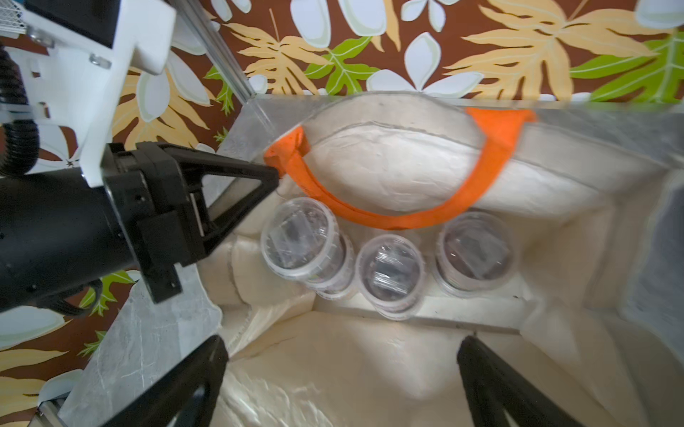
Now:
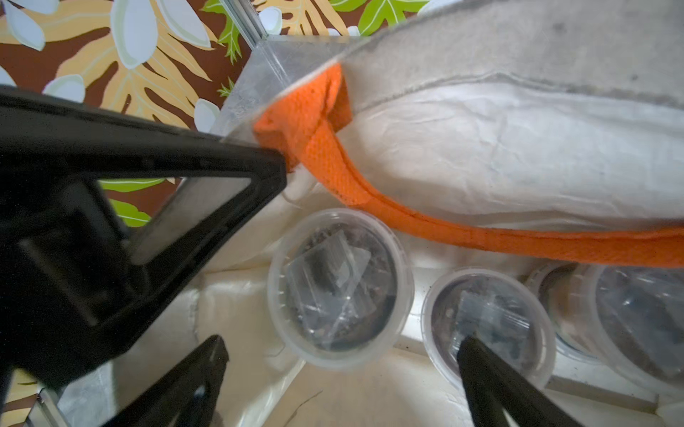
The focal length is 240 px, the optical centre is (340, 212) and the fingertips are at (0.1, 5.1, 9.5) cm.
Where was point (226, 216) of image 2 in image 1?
[250, 199]
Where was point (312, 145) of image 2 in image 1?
[292, 161]
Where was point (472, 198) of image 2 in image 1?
[387, 194]
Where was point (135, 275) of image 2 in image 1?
[211, 223]
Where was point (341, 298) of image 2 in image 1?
[302, 244]
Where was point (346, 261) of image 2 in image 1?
[305, 226]
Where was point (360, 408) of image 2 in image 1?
[325, 348]
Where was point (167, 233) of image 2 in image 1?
[223, 206]
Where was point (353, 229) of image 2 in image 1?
[309, 210]
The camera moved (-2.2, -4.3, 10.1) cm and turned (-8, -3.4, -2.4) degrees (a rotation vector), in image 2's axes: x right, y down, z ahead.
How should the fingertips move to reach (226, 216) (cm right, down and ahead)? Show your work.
Same point in image 1: (250, 199)
Lens distortion: small
With the camera's turn undone = (250, 199) rotated by (8, 3.4, 2.4) degrees = (266, 162)
Parallax in y = 162 − 216 = -54 px
Pixels from centre = 162 − 212 = -50 px
Depth = (focal length × move down − pixels from centre × move ahead) ÷ parallax = (240 × (-4.3) − (-50) × 10.1) ÷ (-54) = (-1032 − (-505)) ÷ (-54) = -527 ÷ (-54) = 9.8 cm
Right of the camera = (x − centre x) × depth ÷ focal length = (226 − 340) × 9.8 ÷ 240 = -4.7 cm
Down from the camera = (y − centre y) × depth ÷ focal length = (216 − 212) × 9.8 ÷ 240 = 0.2 cm
From the fingertips = (right, down, depth) − fingertips = (-4.7, 0.2, 9.8) − (0.1, 5.1, 9.5) = (-4.8, -4.9, 0.3) cm
Would the fingertips close on that exact spot? no
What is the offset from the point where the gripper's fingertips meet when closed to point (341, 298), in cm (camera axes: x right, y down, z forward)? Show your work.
Same point in image 1: (302, 244)
Lens distortion: small
With the camera's turn undone = (302, 244) rotated by (8, 3.4, 2.4) degrees = (316, 209)
Parallax in y = 209 − 298 = -89 px
Pixels from centre = 209 − 212 = -3 px
Depth = (focal length × move down − pixels from centre × move ahead) ÷ parallax = (240 × (-4.3) − (-3) × 10.1) ÷ (-89) = (-1032 − (-30.3)) ÷ (-89) = -1001.7 ÷ (-89) = 11.3 cm
Right of the camera ≈ 0.1 cm
Down from the camera ≈ 3.7 cm
From the fingertips = (right, down, depth) − fingertips = (0.1, 3.7, 11.3) − (0.1, 5.1, 9.5) = (0.0, -1.4, 1.8) cm
Would the fingertips close on that exact spot? no
